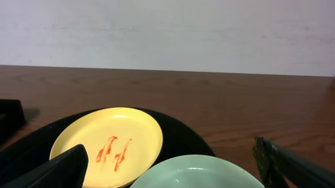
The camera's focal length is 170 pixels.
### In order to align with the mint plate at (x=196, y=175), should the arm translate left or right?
Right.

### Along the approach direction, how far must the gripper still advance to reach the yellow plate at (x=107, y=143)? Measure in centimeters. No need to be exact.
17 centimeters.

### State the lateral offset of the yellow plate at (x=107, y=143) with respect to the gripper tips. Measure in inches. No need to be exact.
Left 4 inches.

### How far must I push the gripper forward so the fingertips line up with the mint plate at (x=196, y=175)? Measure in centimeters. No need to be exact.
11 centimeters.

